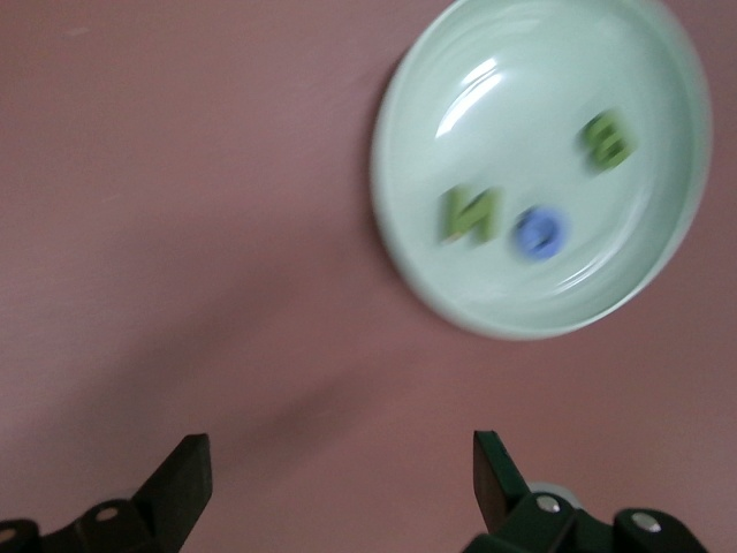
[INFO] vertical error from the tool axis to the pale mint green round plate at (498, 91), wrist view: up 0.156 meters
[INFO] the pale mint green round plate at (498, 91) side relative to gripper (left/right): right
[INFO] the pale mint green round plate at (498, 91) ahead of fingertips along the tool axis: 0.109 meters
